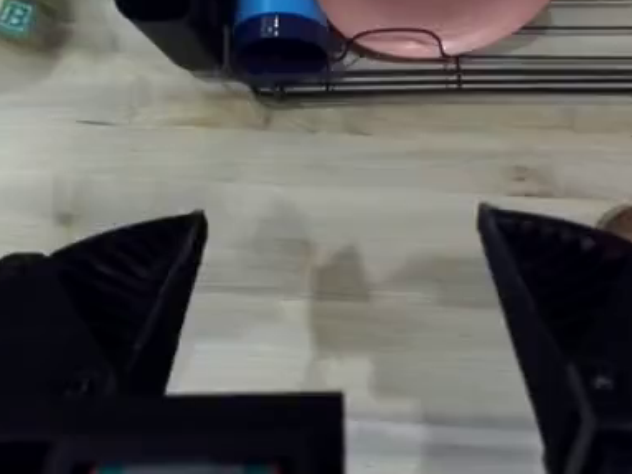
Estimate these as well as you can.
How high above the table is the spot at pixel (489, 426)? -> Roughly 0.0cm.
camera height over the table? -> Roughly 49.1cm.
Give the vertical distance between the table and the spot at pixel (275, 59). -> Roughly 5.3cm.
